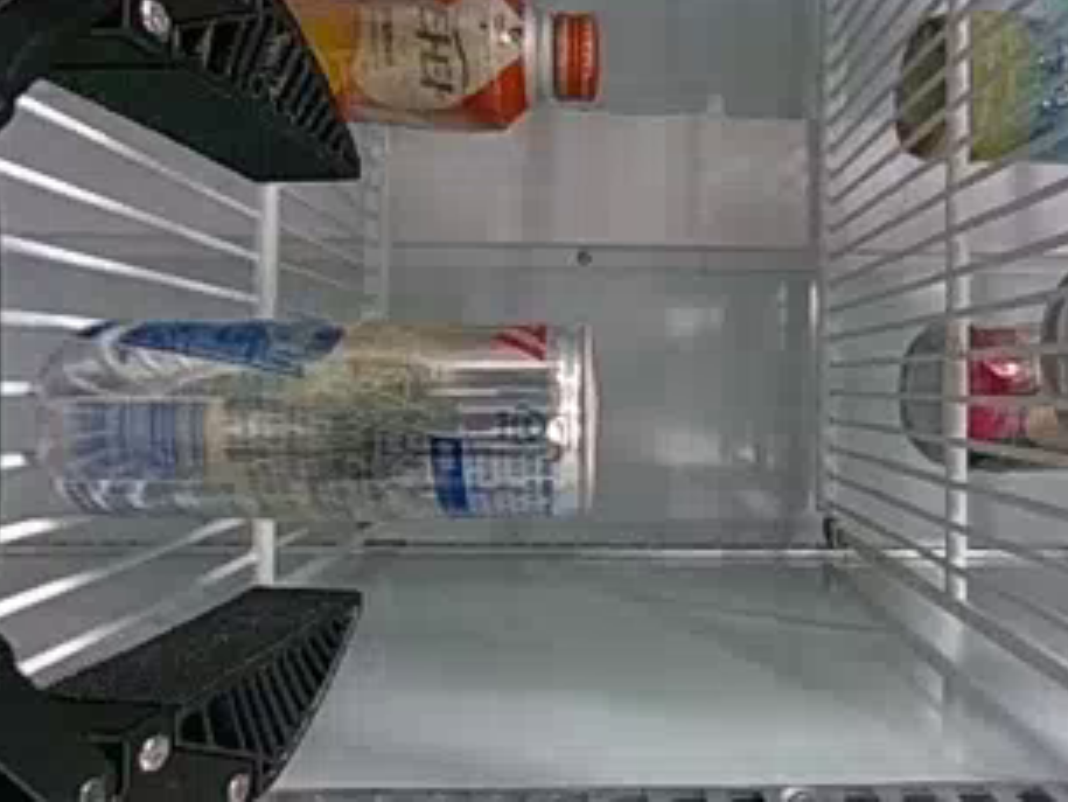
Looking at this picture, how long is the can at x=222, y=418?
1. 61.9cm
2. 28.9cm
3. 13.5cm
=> 3
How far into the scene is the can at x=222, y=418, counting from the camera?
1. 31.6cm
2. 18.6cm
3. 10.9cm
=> 2
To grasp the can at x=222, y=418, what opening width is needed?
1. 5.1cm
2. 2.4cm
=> 1
